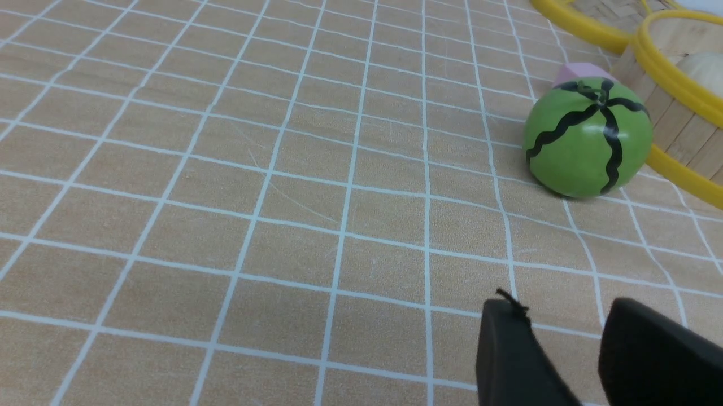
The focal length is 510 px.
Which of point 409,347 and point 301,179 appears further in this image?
point 301,179

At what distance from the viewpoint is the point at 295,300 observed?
237mm

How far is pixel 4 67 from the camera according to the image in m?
0.309

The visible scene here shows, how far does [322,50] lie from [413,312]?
250 millimetres

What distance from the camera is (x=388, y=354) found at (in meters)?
0.228

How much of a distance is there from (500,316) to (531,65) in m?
0.416

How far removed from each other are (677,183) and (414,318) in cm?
25.9

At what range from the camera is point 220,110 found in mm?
327

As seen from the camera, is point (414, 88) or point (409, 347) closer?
point (409, 347)

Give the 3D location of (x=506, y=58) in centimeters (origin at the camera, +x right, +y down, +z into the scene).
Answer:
(13.1, -13.9, 47.1)

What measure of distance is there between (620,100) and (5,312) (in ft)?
1.058

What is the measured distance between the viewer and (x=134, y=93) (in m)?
0.320

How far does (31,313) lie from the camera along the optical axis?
20.7cm

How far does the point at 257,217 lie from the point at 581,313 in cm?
17.7

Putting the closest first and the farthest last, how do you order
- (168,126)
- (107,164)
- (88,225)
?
(88,225), (107,164), (168,126)

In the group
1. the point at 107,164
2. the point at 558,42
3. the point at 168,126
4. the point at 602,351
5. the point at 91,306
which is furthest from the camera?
the point at 558,42

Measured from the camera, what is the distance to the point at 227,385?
7.96 inches

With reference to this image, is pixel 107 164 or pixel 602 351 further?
pixel 107 164

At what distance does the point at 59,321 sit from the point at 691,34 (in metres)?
0.555

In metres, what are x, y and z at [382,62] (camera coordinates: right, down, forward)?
(0.015, -0.121, 0.419)

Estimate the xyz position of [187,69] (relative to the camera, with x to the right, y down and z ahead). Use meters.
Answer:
(-0.121, -0.097, 0.352)

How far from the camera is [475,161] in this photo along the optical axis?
0.348 m

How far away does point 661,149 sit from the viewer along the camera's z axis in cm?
38.4
